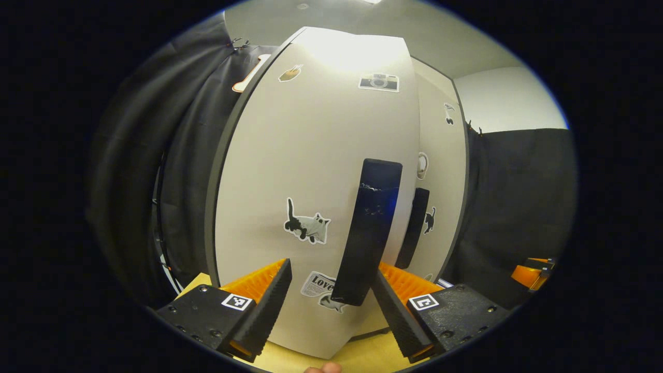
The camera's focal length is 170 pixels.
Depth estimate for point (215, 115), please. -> 48.2 cm
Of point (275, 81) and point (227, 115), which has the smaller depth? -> Point (275, 81)
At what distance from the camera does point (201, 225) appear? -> 48.6 cm
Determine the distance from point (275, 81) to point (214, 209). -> 24.6 cm
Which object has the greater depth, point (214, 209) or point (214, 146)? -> Point (214, 146)
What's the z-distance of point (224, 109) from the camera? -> 49.1 cm
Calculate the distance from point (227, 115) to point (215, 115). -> 6.0 cm
